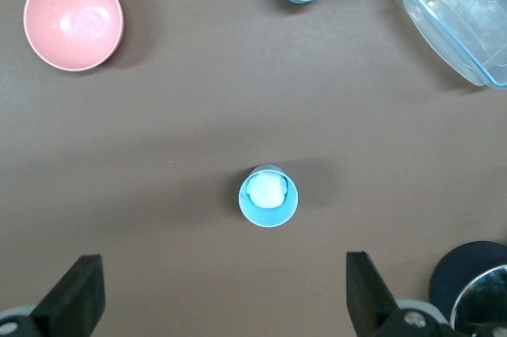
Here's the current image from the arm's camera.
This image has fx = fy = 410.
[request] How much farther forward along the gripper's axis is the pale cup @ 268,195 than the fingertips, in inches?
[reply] 16 in
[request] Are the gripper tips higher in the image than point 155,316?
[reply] yes
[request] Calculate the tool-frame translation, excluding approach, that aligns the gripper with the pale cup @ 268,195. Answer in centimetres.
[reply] 4 cm to the right, 11 cm down
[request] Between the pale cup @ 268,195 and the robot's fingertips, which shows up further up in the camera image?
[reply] the pale cup @ 268,195
